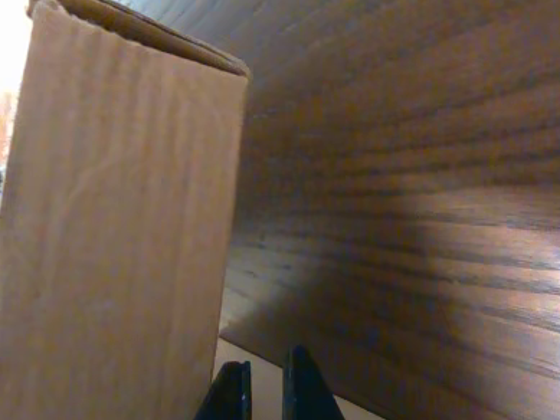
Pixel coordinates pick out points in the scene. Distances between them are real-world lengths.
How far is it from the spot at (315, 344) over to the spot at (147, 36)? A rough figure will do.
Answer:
Best guess: 13 cm.
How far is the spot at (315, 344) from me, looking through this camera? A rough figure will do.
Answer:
Approximately 17 cm.
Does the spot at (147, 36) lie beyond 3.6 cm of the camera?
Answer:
Yes.
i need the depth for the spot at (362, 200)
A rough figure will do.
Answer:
It's 11 cm away.
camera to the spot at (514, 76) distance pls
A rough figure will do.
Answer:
7 cm, roughly.
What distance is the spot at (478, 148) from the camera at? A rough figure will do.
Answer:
It's roughly 8 cm from the lens.
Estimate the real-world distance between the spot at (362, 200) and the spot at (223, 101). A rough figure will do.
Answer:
Somewhere around 4 cm.
